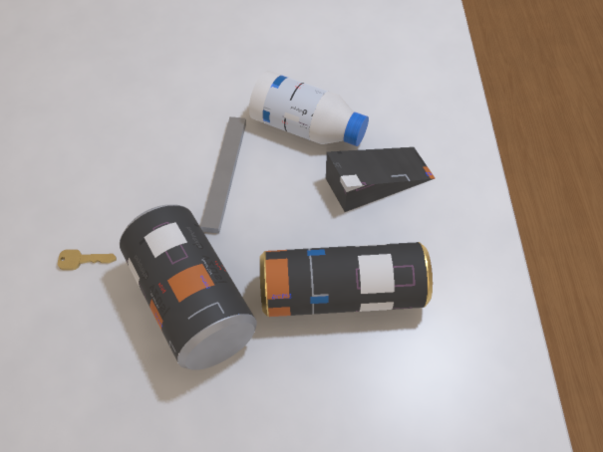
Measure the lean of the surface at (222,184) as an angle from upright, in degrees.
approx. 89 degrees
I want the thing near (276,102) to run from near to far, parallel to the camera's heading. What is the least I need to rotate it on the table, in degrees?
approx. 63 degrees
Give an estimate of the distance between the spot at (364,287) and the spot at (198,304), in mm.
approx. 126 millimeters
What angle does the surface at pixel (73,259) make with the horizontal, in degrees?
approx. 1 degree
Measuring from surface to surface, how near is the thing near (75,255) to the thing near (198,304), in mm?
approx. 21 millimeters
